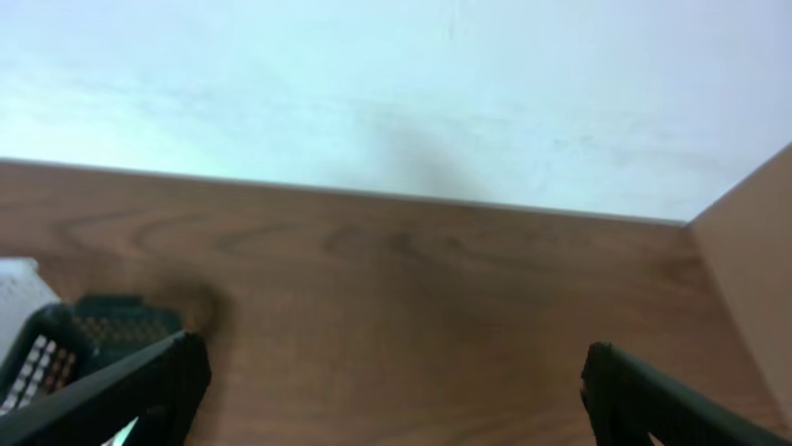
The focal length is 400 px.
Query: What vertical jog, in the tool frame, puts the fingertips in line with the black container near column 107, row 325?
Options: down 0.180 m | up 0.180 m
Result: down 0.180 m
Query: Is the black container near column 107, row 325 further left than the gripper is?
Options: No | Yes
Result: Yes
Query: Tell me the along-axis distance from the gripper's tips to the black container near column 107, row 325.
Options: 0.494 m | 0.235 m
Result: 0.235 m
